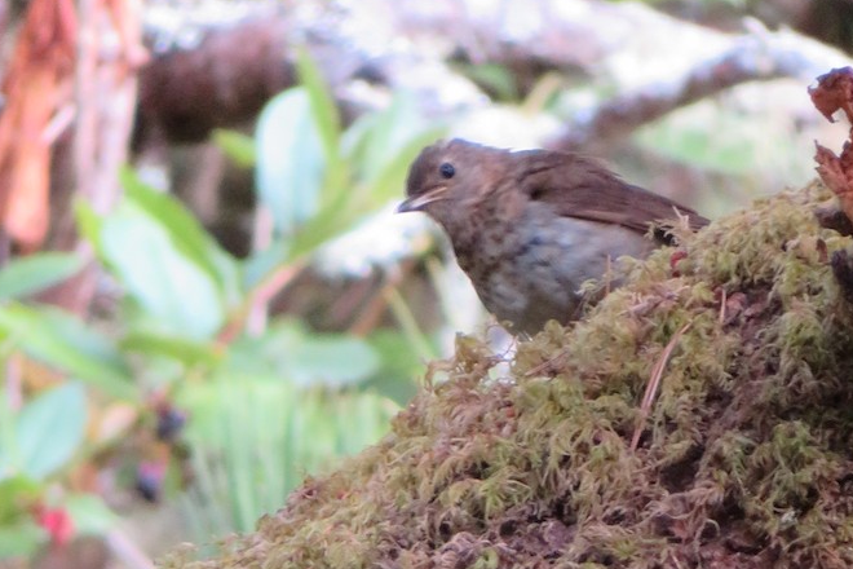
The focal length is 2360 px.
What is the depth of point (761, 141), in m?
1.80
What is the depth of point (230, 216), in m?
2.02
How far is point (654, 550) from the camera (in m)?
0.79
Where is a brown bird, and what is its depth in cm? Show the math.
Pixel: (538, 225)
Edges: (407, 194), (705, 223)
Size in pixels = sqrt((705 - 407)**2 + (223 - 194)**2) = 299 px
Physical size ~ 14.3 cm
Distance = focal length * physical size / size in pixels = 2360 * 14.3 / 299 = 112.9 cm
